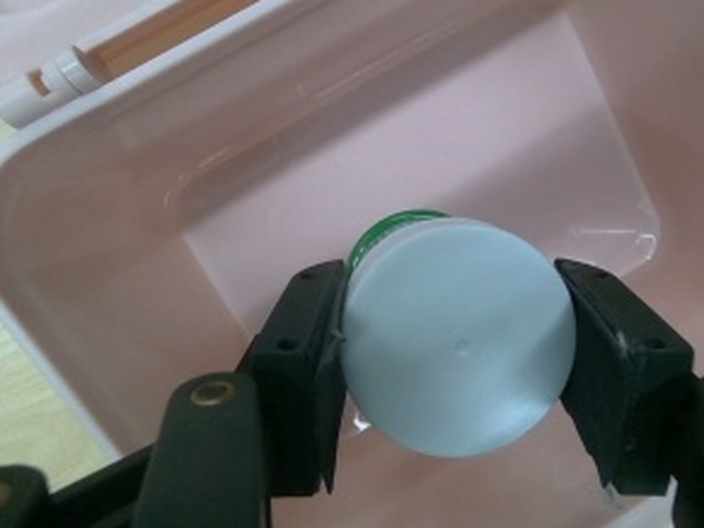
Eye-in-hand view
What distance separates the open pink plastic box @ (30, 194) from the spot at pixel (3, 148)?
A. 14.6 cm B. 7.4 cm C. 1.9 cm D. 3.7 cm
=> C
Relative to the camera, is the white-capped round jar @ (453, 337) nearer than the open pink plastic box @ (30, 194)?
A. No B. Yes
=> B
Give me the direct distance from the white-capped round jar @ (453, 337) to the spot at pixel (105, 478).
A. 23.7 cm B. 11.2 cm C. 5.3 cm
=> C
distance camera the spot at pixel (681, 267)
A. 23.5 cm B. 16.6 cm C. 33.3 cm
=> A
Need the closer of the spot at pixel (528, 311) and the spot at pixel (3, 148) to the camera.
A. the spot at pixel (3, 148) B. the spot at pixel (528, 311)
=> B
